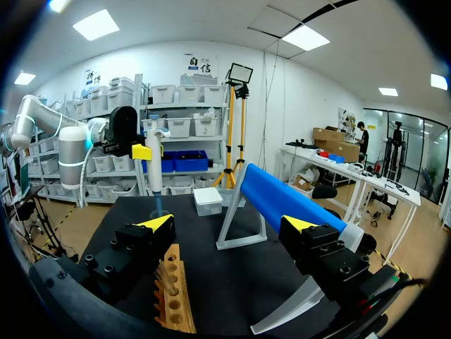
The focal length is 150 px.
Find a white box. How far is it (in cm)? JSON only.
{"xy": [207, 198], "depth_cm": 59.0}
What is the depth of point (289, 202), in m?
0.195
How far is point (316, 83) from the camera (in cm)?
266.7
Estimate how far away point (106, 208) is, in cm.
158.5
